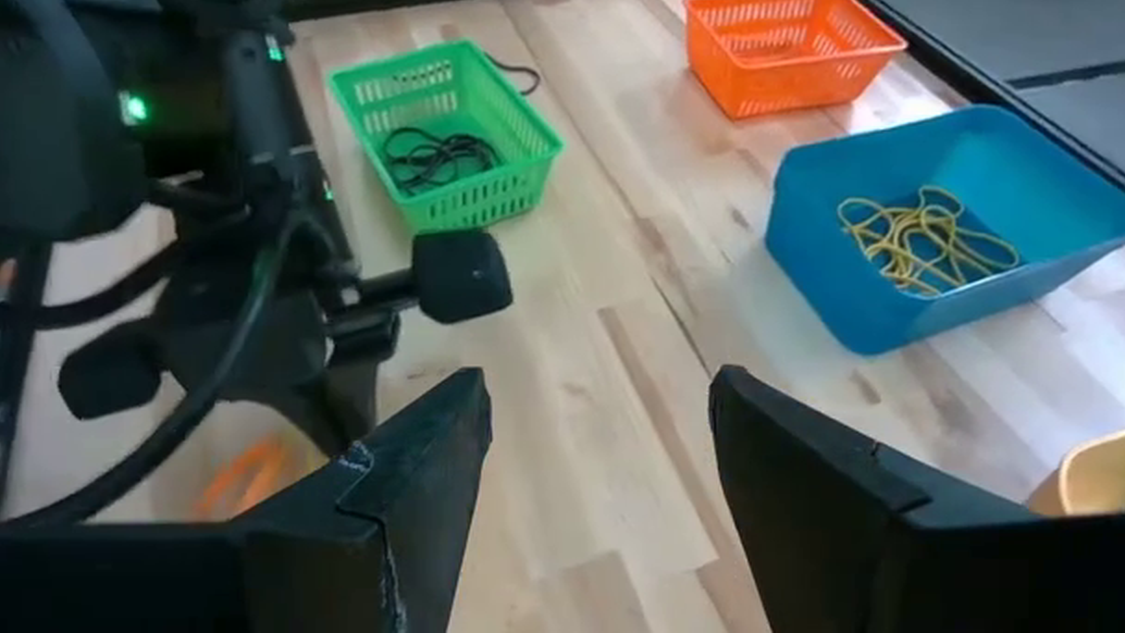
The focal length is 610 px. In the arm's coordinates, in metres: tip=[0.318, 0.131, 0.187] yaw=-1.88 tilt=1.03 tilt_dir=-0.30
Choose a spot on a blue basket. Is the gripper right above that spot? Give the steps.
Blue basket: at (1033, 197)
Where the gripper would land: (582, 616)
Offset right in the image ≈ 0.308 m
Offset up in the image ≈ 0.245 m
Image right, in the arm's axes = (cos(yaw), sin(yaw)) = (cos(-1.88), sin(-1.88)) = (-0.304, -0.953)
Image up, in the arm's axes = (-sin(yaw), cos(yaw)) = (0.953, -0.304)
Move = offset right · image right + offset up · image up = 0.308 · (-0.304, -0.953) + 0.245 · (0.953, -0.304) = (0.140, -0.368) m
New position = tip + move = (0.318, 0.131) + (0.140, -0.368) = (0.458, -0.237) m
Distance to move = √(0.140² + (-0.368)²) = 0.394 m
Lined up (within 0.02 m)? 0.394 ≥ 0.02, so no
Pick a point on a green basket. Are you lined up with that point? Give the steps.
Green basket: at (437, 89)
Where the gripper would land: (582, 616)
Offset right in the image ≈ -0.103 m
Offset up in the image ≈ 0.361 m
Image right, in the arm's axes = (cos(yaw), sin(yaw)) = (cos(-1.88), sin(-1.88)) = (-0.304, -0.953)
Image up, in the arm's axes = (-sin(yaw), cos(yaw)) = (0.953, -0.304)
Move = offset right · image right + offset up · image up = -0.103 · (-0.304, -0.953) + 0.361 · (0.953, -0.304) = (0.375, -0.012) m
New position = tip + move = (0.318, 0.131) + (0.375, -0.012) = (0.693, 0.119) m
Distance to move = √(0.375² + (-0.012)²) = 0.375 m
Lined up (within 0.02 m)? 0.375 ≥ 0.02, so no
